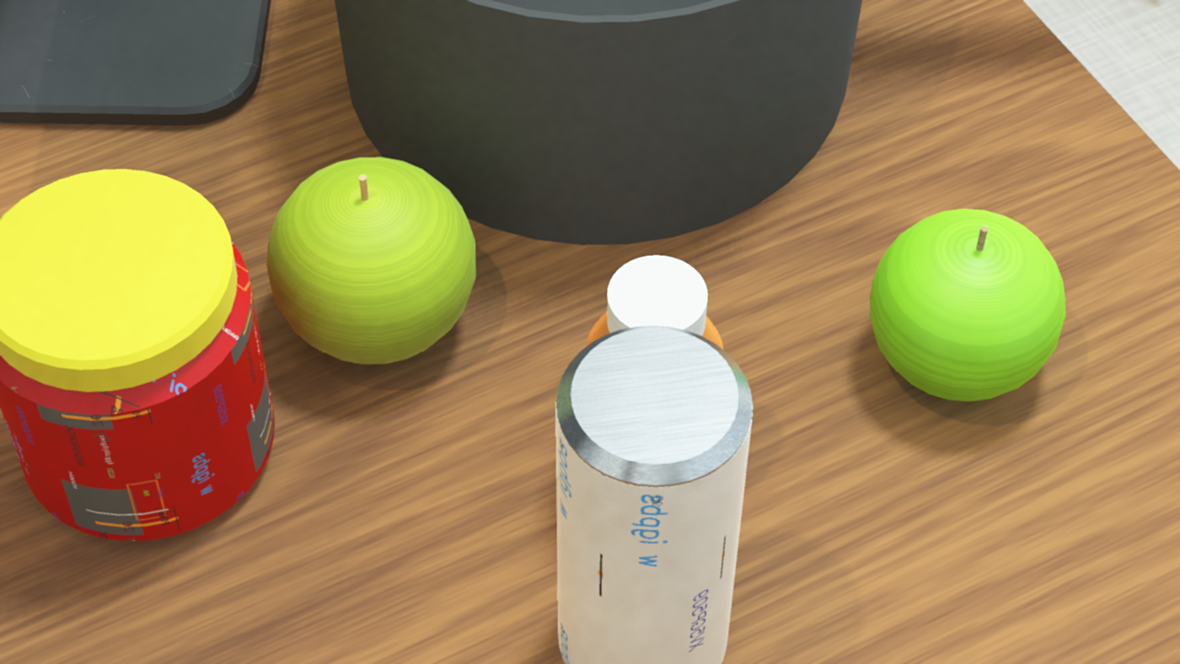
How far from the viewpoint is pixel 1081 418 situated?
2.495 feet

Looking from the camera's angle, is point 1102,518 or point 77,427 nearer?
point 77,427

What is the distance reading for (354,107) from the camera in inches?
33.19

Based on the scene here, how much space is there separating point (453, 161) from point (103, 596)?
0.195 metres

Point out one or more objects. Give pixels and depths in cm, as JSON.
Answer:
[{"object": "jar", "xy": [130, 356], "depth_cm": 65.4}]

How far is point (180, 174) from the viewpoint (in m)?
0.825

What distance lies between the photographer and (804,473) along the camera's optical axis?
2.449ft

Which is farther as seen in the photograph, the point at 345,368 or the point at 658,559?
the point at 345,368

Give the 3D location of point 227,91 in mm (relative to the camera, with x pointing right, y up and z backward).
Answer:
(-136, 90, -836)

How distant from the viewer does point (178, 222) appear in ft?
2.246

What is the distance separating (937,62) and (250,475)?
1.036 ft

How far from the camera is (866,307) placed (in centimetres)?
78.9

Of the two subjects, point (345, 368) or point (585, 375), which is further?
point (345, 368)

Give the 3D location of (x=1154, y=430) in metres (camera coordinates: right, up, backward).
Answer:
(0.191, -0.033, -0.758)

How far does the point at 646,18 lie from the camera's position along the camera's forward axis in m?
0.713

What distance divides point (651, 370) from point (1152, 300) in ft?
0.858

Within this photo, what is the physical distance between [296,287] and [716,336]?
0.142m

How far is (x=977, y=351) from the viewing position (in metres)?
0.724
